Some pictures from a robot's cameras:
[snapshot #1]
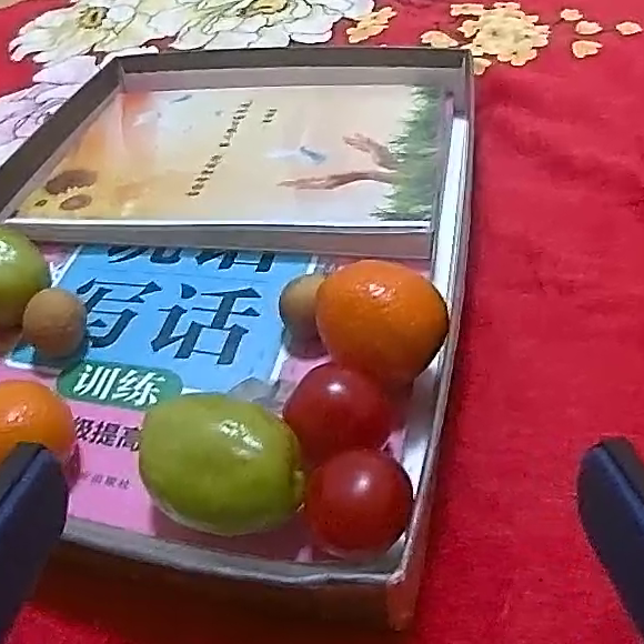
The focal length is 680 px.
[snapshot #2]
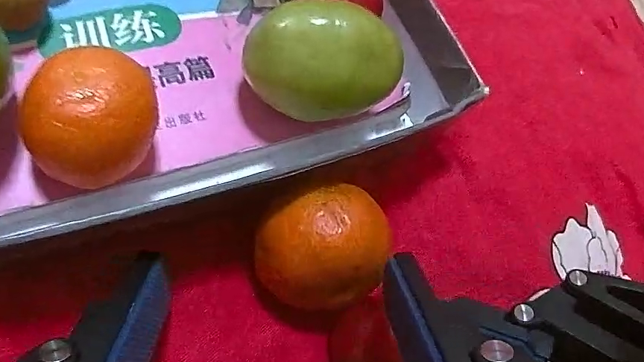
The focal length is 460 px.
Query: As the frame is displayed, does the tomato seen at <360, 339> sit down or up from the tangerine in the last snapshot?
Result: down
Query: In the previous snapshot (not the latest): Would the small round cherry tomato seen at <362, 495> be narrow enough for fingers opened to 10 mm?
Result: No.
